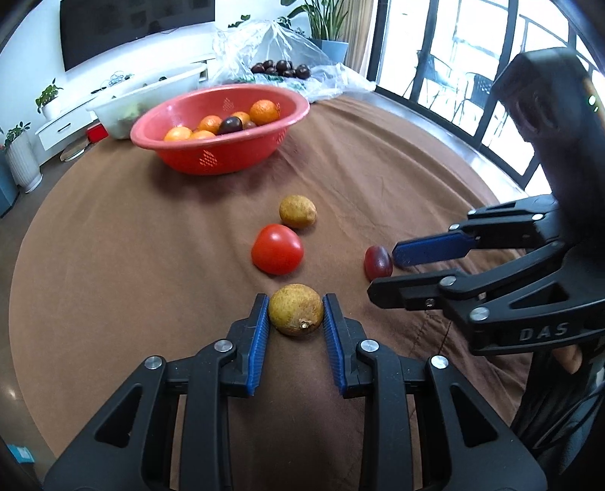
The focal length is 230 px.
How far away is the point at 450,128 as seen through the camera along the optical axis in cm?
171.7

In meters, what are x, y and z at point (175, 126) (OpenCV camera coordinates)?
(-0.165, -0.155, 0.244)

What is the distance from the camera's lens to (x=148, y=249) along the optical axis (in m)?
0.158

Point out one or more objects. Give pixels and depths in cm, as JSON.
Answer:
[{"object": "white tub", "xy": [124, 101], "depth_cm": 20.8}, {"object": "basket", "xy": [227, 158], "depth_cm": 19.1}, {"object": "red tomato", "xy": [277, 249], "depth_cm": 14.1}, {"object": "yellow-brown round fruit", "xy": [296, 310], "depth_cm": 11.1}, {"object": "grape", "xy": [377, 260], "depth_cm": 15.2}]

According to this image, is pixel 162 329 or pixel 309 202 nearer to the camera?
pixel 162 329

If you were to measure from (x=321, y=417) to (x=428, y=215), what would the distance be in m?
0.197

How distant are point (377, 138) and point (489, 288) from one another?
286 millimetres

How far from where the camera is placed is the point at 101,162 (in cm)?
24.0

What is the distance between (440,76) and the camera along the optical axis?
5.198 ft

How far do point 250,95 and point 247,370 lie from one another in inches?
12.80

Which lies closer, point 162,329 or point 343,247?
point 162,329

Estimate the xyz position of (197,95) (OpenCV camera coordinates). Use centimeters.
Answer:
(-14.4, -20.9, 25.3)

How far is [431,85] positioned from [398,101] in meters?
0.447

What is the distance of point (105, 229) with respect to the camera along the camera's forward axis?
0.165 metres

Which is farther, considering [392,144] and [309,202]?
[392,144]

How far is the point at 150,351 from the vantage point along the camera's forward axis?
0.112 m

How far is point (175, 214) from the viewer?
7.15 inches

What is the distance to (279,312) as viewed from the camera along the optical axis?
0.367 feet
